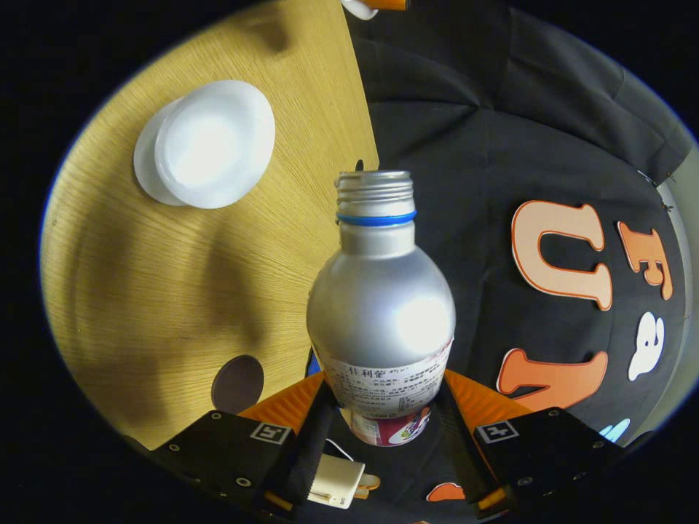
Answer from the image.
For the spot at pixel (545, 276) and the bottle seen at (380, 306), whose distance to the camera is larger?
spot at pixel (545, 276)
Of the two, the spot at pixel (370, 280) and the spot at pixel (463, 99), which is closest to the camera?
spot at pixel (370, 280)
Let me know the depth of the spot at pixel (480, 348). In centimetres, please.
35.5
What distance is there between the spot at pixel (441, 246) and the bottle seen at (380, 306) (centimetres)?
44.2
